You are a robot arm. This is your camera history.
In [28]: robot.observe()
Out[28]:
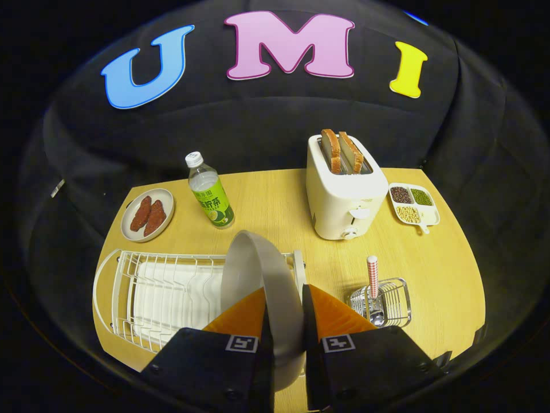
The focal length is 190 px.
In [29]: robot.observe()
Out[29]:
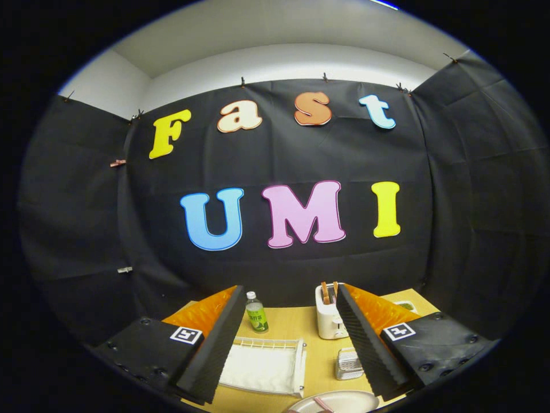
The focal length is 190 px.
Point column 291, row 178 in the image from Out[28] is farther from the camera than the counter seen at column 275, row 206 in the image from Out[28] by 6.9 centimetres.
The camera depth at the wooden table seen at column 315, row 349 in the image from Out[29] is 40.2 centimetres.
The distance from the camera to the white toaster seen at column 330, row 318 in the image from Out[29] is 41.7 centimetres.
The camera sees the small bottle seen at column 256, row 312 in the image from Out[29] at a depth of 51.1 centimetres.
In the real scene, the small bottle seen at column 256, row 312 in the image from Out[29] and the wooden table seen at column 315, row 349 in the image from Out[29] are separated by 23.9 centimetres, point to point.
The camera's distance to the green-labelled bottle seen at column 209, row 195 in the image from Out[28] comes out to 33.2 centimetres.
